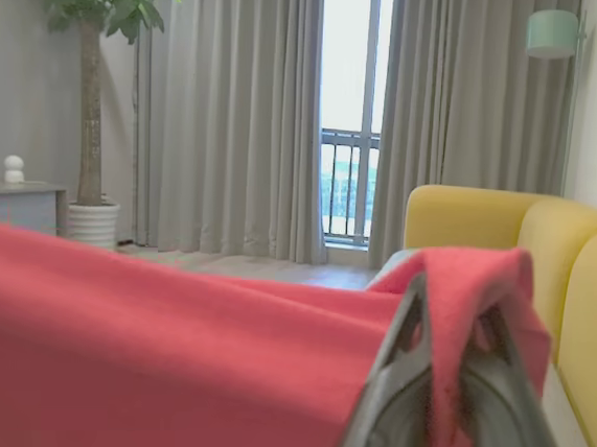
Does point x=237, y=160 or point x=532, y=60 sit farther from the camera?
Point x=237, y=160
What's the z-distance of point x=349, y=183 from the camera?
3.75 m
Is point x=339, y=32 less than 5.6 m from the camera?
Yep
